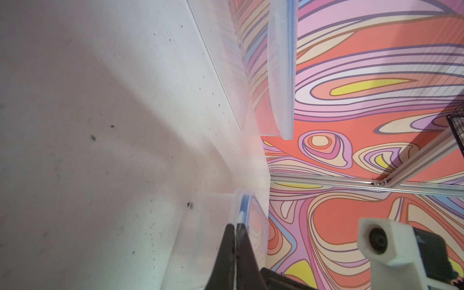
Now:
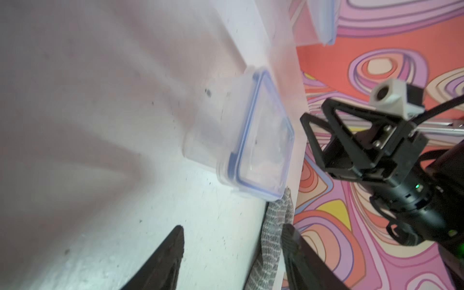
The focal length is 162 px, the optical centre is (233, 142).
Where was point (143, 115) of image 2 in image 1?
[122, 275]
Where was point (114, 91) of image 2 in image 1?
[92, 267]
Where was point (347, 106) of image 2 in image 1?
moved
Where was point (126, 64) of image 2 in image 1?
[112, 225]
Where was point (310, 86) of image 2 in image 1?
[269, 150]
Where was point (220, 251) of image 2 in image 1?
out of view
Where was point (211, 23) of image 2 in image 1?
[197, 138]
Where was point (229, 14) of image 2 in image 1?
[211, 124]
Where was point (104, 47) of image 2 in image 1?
[89, 219]
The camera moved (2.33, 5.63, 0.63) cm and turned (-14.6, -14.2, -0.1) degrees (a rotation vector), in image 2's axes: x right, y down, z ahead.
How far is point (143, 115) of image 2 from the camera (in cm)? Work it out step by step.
In image 1: (122, 275)
Lens distortion: small, but non-square pixels can throw off triangulation
Depth by eye ≈ 10.3 cm
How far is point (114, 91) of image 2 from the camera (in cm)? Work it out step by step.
In image 1: (92, 267)
Lens distortion: small, but non-square pixels can throw off triangulation
Depth by eye ≈ 8.8 cm
